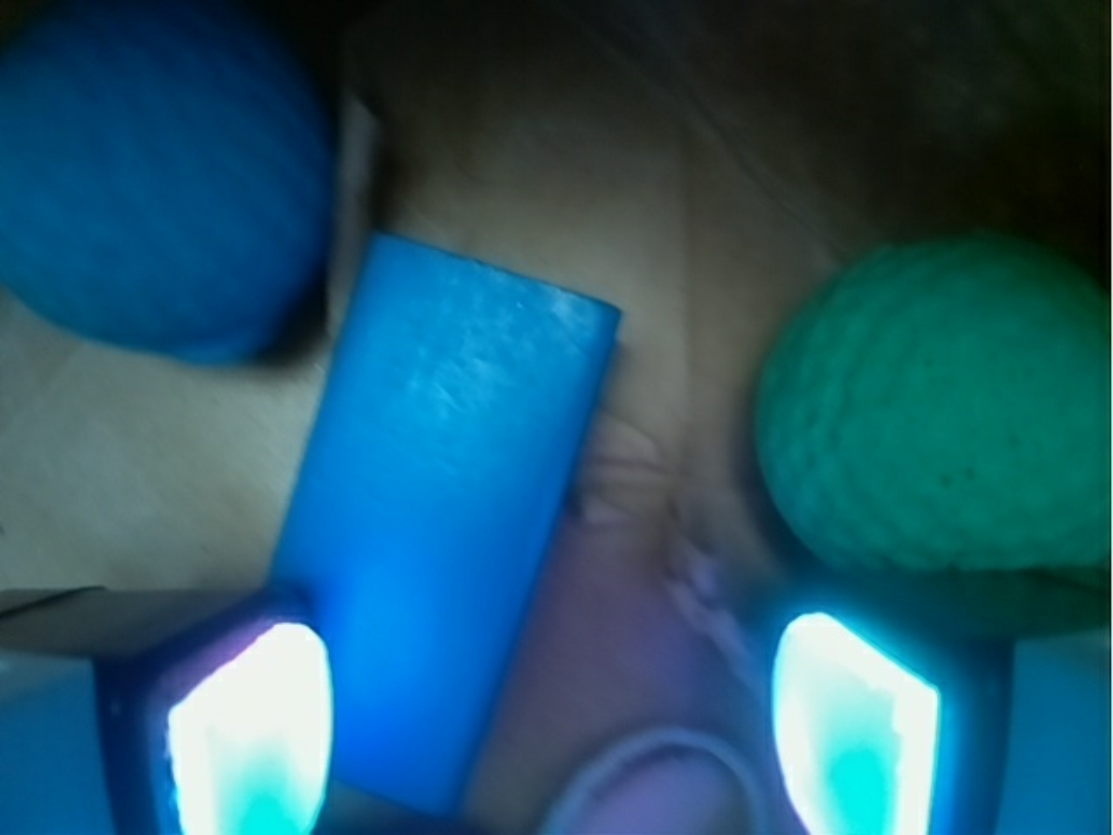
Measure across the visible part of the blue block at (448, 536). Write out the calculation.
Real span ≈ 4.1 cm
Opposite edges: (296, 487), (541, 566)
Span in pixels = √((541 − 296)² + (566 − 487)²) = 257 px
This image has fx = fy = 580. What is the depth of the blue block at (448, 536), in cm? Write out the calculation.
Distance from the camera = focal length × real span / span in pixels = 580 × 4.1 / 257 = 9.3 cm
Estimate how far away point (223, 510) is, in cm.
10.7
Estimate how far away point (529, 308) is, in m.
0.087
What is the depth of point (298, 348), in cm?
10.9
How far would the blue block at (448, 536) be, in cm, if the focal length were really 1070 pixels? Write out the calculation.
Distance from the camera = focal length × real span / span in pixels = 1070 × 4.1 / 257 = 17.1 cm
